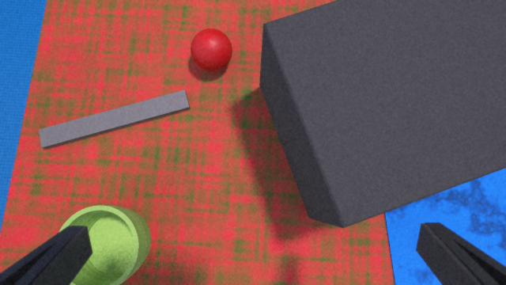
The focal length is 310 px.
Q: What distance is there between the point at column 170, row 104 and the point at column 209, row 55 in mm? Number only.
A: 41
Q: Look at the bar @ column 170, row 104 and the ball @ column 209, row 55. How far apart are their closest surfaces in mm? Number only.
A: 17
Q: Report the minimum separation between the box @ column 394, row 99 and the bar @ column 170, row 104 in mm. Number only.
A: 48
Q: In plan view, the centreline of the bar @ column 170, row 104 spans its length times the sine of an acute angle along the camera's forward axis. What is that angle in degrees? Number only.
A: 16
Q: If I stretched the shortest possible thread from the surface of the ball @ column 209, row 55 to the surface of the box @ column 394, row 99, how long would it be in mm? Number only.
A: 23
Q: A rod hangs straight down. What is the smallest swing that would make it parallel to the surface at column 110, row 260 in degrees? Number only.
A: 90
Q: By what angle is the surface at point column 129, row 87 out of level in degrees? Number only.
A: 0
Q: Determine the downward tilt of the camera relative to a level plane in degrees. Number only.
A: 79
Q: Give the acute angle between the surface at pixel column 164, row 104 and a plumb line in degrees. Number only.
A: 90
